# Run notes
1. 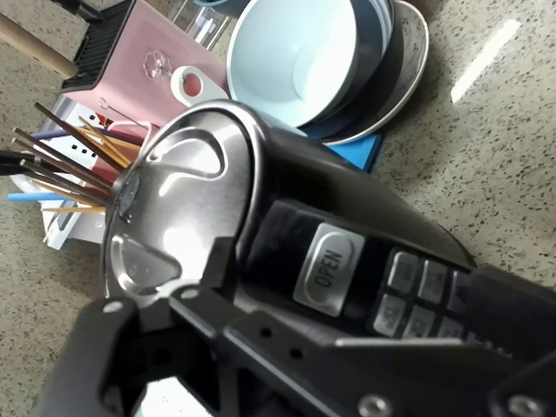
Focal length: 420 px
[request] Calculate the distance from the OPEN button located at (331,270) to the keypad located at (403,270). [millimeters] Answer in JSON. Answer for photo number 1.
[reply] {"estimate_mm": 25}
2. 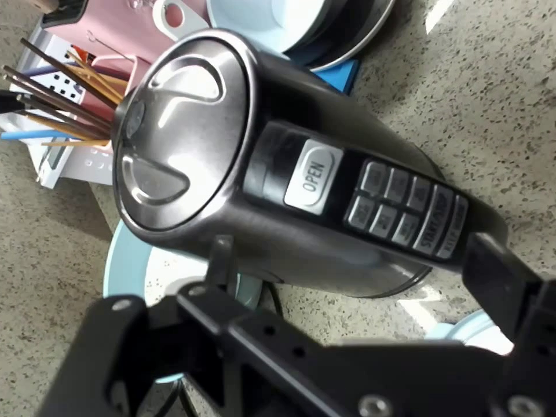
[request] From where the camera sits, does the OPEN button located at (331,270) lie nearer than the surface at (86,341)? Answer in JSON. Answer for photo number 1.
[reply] {"estimate": false}
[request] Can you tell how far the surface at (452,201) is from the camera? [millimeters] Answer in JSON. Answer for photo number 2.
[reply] {"estimate_mm": 188}
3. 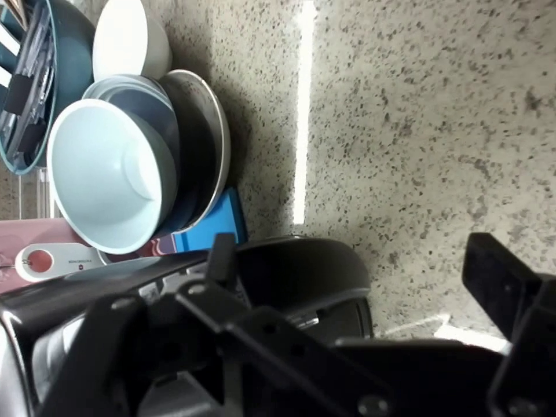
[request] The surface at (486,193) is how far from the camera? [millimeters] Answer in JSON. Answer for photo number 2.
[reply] {"estimate_mm": 353}
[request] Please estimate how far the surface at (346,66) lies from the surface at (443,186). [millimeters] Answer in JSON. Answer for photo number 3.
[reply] {"estimate_mm": 129}
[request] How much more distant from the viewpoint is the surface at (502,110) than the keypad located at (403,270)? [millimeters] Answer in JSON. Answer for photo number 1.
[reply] {"estimate_mm": 220}
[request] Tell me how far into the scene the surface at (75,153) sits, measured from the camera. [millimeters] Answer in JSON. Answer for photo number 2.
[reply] {"estimate_mm": 602}
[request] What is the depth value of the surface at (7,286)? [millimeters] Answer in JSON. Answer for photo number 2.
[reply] {"estimate_mm": 468}
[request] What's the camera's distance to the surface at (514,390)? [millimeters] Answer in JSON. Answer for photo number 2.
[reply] {"estimate_mm": 73}
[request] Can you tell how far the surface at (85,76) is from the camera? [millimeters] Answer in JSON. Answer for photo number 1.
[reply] {"estimate_mm": 382}
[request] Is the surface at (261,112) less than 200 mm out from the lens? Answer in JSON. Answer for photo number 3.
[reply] {"estimate": false}
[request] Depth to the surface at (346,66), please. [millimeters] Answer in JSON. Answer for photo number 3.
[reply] {"estimate_mm": 351}
